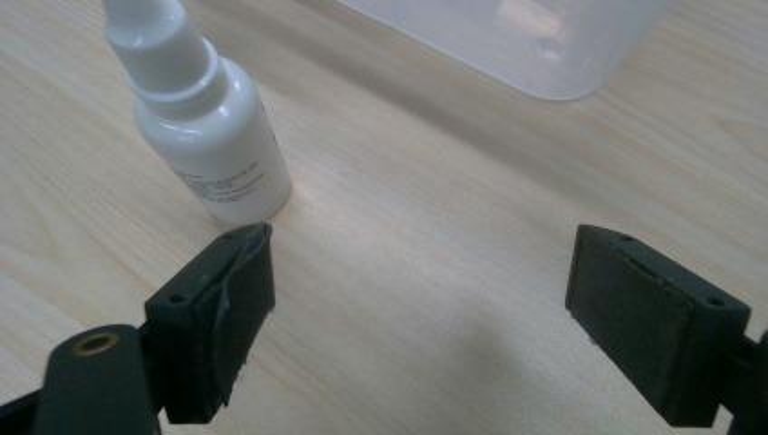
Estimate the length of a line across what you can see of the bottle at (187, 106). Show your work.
Actual size ≈ 2.8 cm
Endpoints: (148, 143), (234, 65)
Size in pixels = √((234 − 148)² + (143 − 65)²) = 116 px
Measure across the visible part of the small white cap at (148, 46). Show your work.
Actual size ≈ 1.6 cm
Endpoints: (121, 61), (193, 24)
Size in pixels = √((193 − 121)² + (61 − 24)²) = 81 px
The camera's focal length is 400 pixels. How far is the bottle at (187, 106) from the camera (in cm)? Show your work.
Distance from the camera = focal length × actual size / size in pixels = 400 × 2.8 / 116 = 9.7 cm
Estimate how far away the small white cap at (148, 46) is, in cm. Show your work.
Distance from the camera = focal length × actual size / size in pixels = 400 × 1.6 / 81 = 7.9 cm
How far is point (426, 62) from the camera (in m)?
0.17
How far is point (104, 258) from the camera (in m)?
0.13
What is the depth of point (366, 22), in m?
0.18
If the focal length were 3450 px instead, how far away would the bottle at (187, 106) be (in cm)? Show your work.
Distance from the camera = focal length × actual size / size in pixels = 3450 × 2.8 / 116 = 83.3 cm
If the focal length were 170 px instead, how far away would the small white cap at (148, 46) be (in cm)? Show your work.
Distance from the camera = focal length × actual size / size in pixels = 170 × 1.6 / 81 = 3.4 cm
